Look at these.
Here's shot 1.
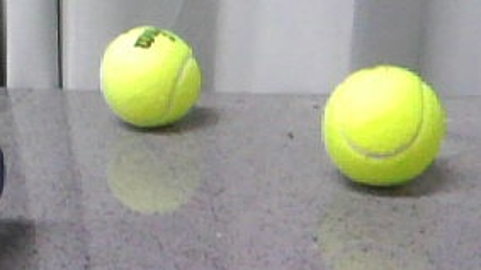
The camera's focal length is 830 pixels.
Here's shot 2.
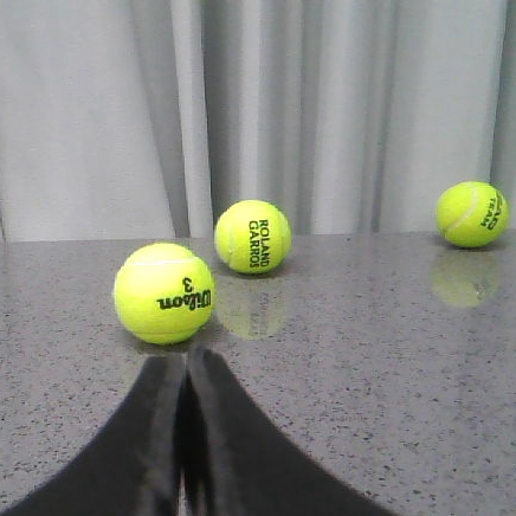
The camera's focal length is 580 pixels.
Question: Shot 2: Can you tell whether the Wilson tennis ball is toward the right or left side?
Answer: left

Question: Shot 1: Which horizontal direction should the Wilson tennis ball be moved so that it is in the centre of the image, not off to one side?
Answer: left

